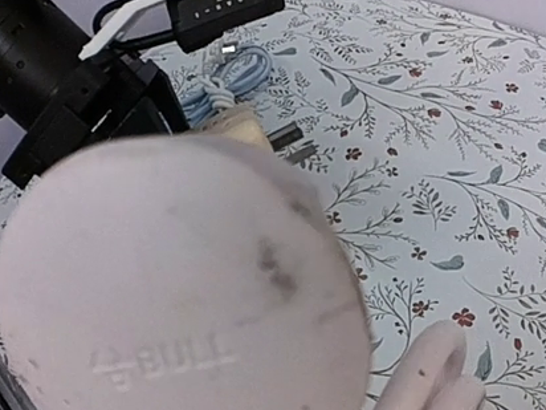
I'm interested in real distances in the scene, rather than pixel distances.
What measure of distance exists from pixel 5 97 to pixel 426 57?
0.479 m

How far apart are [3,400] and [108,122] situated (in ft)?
1.109

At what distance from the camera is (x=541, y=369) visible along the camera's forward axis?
0.919 feet

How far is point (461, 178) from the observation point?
400mm

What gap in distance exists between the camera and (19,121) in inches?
7.43

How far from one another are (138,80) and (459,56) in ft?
1.464

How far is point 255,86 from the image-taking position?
0.534 m

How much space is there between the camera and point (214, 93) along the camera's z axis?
0.480m

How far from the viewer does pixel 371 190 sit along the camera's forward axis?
0.412 m

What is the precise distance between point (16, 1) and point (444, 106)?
16.61 inches

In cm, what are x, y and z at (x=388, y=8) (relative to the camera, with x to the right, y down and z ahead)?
(16.7, -28.8, 60.4)

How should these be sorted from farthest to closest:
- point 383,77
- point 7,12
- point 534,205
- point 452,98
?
point 383,77
point 452,98
point 534,205
point 7,12

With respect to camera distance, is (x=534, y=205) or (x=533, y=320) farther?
(x=534, y=205)

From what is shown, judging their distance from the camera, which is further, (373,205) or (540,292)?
(373,205)

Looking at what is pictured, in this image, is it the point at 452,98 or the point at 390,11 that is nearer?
the point at 452,98

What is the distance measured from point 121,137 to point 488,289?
29.5cm

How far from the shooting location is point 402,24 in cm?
57.1

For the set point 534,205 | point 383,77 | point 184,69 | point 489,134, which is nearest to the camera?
point 534,205

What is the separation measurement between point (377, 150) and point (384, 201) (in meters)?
0.063

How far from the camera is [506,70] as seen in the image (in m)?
0.479

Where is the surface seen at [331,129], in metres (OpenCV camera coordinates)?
(0.062, -0.080, 0.471)

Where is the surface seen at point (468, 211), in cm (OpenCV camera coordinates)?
(17.4, 0.6, 37.7)

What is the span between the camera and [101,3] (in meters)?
0.612
